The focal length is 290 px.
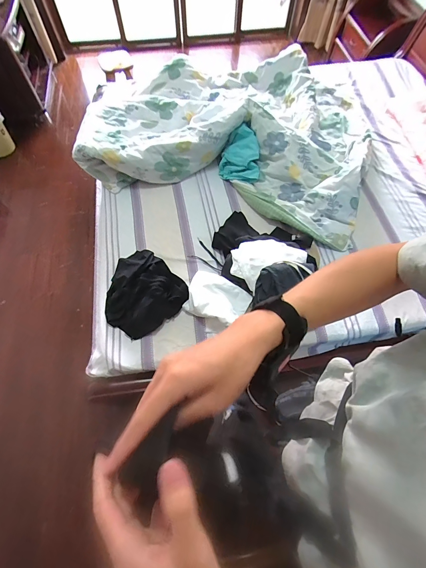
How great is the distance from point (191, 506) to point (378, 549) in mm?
251

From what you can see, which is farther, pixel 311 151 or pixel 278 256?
pixel 311 151

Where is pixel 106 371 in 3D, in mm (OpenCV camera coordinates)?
(-369, 305, 1015)

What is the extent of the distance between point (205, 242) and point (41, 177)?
4.604 feet

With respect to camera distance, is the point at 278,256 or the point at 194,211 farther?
the point at 194,211

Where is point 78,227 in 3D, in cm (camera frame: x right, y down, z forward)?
(-78.2, -32.9, 169.7)

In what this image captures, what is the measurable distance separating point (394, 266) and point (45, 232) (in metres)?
2.03

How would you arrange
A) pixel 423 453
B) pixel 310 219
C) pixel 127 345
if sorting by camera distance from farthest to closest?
pixel 310 219, pixel 127 345, pixel 423 453

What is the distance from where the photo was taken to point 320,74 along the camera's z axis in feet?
5.48

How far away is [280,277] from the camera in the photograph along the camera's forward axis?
0.99 meters

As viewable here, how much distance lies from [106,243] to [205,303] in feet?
1.75

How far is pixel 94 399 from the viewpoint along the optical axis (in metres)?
1.44

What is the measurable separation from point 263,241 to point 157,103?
0.96m

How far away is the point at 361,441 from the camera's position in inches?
14.51

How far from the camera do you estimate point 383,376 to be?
0.40 m

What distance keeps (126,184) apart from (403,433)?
4.643 ft

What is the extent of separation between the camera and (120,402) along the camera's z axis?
1.48 meters

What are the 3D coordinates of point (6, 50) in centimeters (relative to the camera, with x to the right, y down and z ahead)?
(-128.6, -145.8, 182.2)

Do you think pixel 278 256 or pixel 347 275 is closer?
pixel 347 275

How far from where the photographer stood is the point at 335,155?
142.6cm

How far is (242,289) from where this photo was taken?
1092 mm

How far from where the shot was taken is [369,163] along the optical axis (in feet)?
4.52

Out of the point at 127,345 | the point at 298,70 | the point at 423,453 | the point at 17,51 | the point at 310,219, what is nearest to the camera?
the point at 423,453
